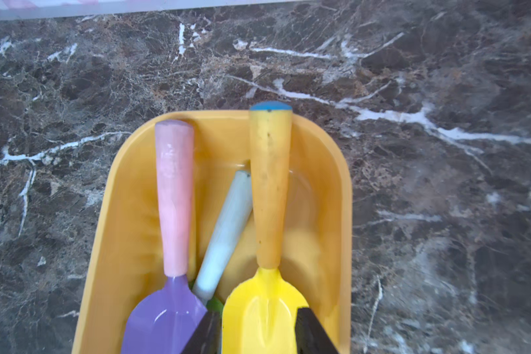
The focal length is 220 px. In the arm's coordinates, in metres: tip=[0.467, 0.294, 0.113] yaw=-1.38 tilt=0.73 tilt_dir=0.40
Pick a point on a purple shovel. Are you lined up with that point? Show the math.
Purple shovel: at (165, 318)
Spot straight below the gripper: (275, 292)
Error right in the image ≈ -0.075 m
Error up in the image ≈ -0.014 m
Image right, in the arm's axes = (cos(yaw), sin(yaw)) = (cos(-1.38), sin(-1.38)) = (0.190, -0.982)
Image up, in the arm's axes = (-sin(yaw), cos(yaw)) = (0.982, 0.190)
Move = error right × image right + error up × image up = -0.075 × (0.190, -0.982) + (-0.014) × (0.982, 0.190) = (-0.028, 0.071) m
New position = tip + move = (0.467, 0.294) + (-0.028, 0.071) = (0.439, 0.365) m
Distance to move = √((-0.028)² + 0.071²) = 0.076 m
Lined up (within 0.02 m)? 0.076 ≥ 0.02, so no
